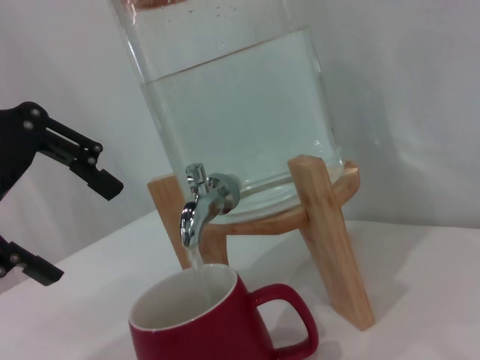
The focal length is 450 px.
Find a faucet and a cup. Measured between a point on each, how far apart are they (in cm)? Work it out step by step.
Faucet: pixel (215, 193), depth ≈ 34.6 cm
Cup: pixel (172, 310), depth ≈ 34.1 cm
Gap in the image plane ≈ 9.3 cm
Depth gap = 34.6 - 34.1 = 0.5 cm
Total distance = √(gap in the image plane² + depth gap²) = √(9.3² + 0.5²) = 9.3 cm
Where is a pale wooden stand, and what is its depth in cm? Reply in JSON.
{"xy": [319, 220], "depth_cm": 33.9}
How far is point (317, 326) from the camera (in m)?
0.383
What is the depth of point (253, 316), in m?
0.315
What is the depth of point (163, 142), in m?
0.392
